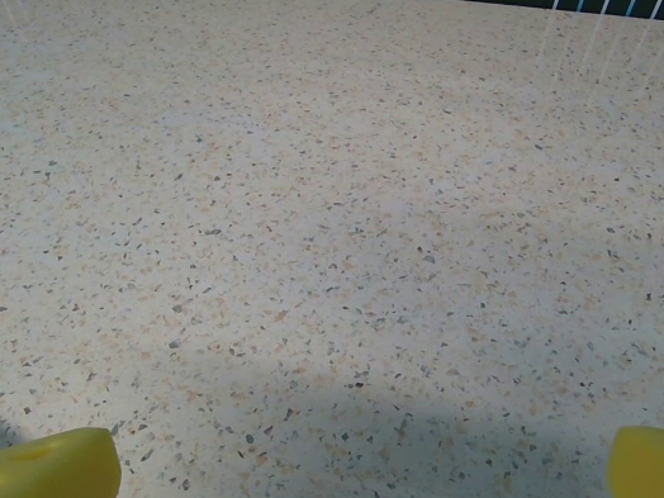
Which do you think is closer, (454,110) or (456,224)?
(456,224)

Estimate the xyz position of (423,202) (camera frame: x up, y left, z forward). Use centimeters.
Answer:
(2.3, -4.6, 24.7)

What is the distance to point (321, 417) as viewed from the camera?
0.575 ft

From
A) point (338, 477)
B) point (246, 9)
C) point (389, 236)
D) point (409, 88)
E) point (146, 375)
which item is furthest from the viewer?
point (246, 9)

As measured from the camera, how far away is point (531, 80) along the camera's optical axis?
32.0 cm

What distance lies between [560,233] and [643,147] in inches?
3.69

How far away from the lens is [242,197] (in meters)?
0.253

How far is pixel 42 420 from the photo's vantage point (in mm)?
178

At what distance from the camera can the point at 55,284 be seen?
21.9 cm

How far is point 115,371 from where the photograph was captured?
0.190m

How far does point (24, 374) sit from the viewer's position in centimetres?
19.1

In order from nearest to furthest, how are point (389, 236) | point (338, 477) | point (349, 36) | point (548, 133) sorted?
point (338, 477), point (389, 236), point (548, 133), point (349, 36)

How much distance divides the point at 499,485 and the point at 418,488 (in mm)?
27

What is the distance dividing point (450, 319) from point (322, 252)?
0.213ft

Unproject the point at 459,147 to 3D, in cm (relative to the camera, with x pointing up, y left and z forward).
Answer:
(5.6, -7.1, 27.6)

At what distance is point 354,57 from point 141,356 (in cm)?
24.6

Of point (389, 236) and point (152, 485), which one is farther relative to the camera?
point (389, 236)

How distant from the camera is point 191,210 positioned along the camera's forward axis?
24.8 centimetres

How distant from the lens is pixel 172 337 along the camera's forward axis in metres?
0.199

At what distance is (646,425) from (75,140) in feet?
1.018

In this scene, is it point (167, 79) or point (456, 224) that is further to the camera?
point (167, 79)

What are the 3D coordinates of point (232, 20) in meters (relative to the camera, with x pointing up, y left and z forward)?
(0.172, 0.075, 0.383)

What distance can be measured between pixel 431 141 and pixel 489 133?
0.035m
